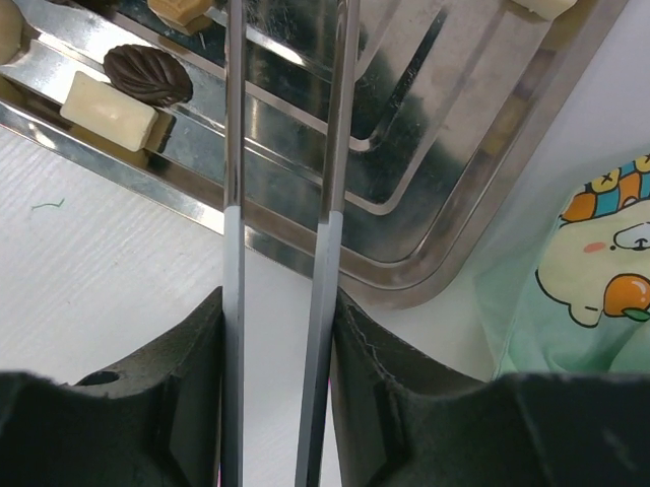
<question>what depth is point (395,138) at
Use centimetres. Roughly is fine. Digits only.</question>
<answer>21</answer>
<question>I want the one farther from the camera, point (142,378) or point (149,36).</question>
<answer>point (149,36)</answer>
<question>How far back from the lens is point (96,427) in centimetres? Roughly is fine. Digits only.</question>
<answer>4</answer>
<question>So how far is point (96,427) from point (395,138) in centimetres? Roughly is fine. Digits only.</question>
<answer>19</answer>
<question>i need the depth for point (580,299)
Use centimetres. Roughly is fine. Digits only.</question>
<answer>23</answer>
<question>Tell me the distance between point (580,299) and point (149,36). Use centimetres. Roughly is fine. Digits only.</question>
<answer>24</answer>
